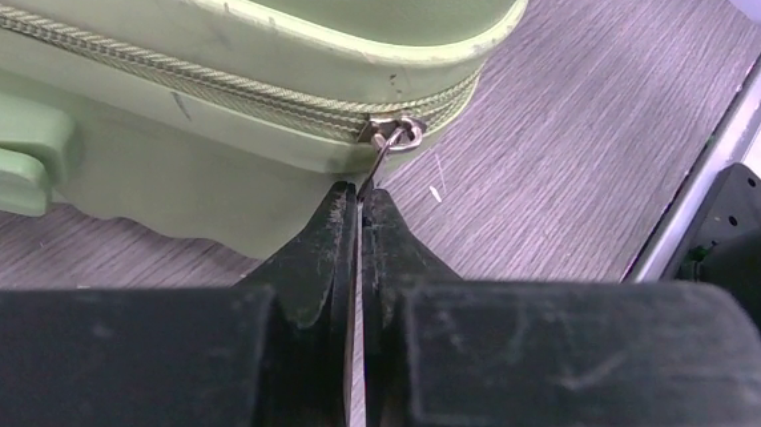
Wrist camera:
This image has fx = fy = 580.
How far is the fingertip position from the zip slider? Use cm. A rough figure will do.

4

